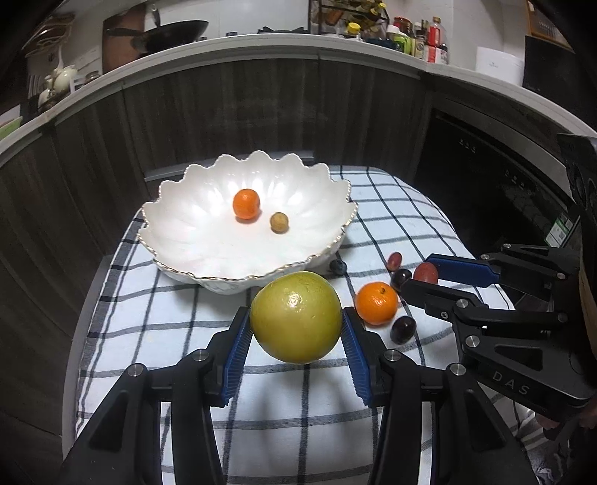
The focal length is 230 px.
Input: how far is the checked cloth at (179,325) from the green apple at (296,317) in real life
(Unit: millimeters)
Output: Roughly 180mm
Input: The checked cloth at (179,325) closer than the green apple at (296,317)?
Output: No
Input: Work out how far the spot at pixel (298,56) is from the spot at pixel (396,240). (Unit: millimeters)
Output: Roughly 562mm
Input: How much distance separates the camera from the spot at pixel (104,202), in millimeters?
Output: Roughly 633mm
